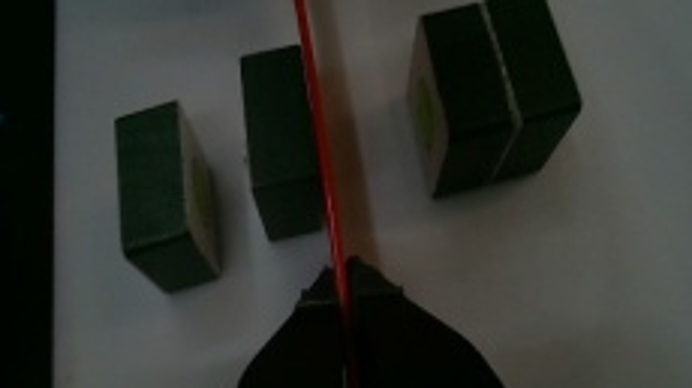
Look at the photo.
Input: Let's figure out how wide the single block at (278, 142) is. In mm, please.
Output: 20 mm
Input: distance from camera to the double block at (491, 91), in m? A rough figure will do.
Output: 0.14 m
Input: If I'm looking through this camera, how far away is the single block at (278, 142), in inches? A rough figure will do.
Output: 6 in
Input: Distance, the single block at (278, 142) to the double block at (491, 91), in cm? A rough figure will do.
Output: 7 cm
